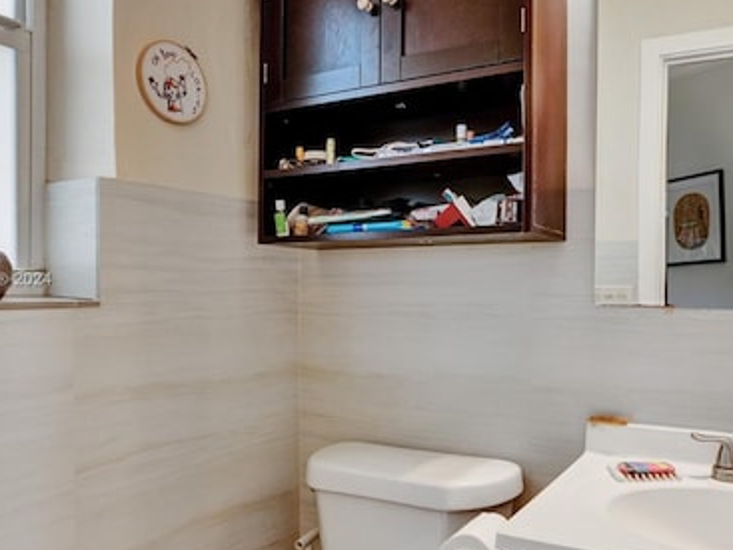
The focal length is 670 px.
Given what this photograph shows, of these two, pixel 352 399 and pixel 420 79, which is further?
pixel 352 399

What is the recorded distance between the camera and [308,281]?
1726 millimetres

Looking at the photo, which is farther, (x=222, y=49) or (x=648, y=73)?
(x=222, y=49)

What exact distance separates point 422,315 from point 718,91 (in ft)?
2.53

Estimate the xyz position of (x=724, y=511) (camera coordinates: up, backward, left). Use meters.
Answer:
(-0.38, -1.03, -0.58)

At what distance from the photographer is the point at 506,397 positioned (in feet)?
4.69

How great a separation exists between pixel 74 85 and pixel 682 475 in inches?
53.2

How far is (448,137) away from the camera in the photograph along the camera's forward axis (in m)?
1.51

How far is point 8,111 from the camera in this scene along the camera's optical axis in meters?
1.36

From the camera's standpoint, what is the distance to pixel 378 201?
1.62 metres

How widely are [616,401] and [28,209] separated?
1.21 meters

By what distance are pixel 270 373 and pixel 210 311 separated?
0.24 metres

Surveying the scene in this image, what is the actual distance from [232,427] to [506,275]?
707 millimetres

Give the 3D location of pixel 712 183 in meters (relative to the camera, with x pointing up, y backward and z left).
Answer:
(0.18, -1.22, -0.66)

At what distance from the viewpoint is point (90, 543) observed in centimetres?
127

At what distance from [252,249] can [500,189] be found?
1.97 feet

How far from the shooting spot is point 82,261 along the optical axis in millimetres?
1314

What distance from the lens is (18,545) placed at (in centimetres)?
116

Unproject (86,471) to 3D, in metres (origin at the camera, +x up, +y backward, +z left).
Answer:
(-0.35, -1.26, 0.50)

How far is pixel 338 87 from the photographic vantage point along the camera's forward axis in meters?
1.45

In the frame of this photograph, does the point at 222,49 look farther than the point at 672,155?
Yes
